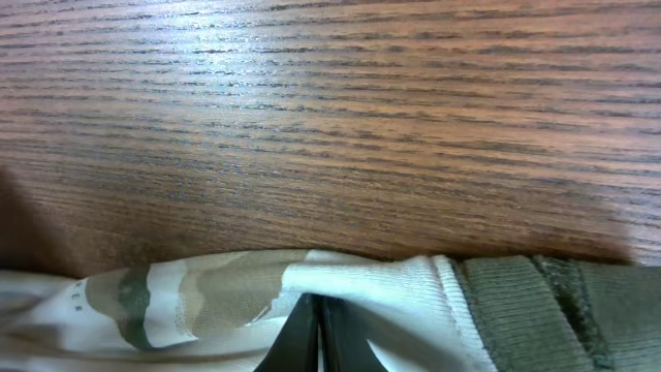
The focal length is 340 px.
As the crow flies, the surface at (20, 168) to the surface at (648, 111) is 0.185 meters.
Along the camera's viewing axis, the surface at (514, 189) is 0.074 meters out.
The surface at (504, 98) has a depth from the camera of 0.069 meters.
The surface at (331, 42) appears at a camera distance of 0.076 meters.
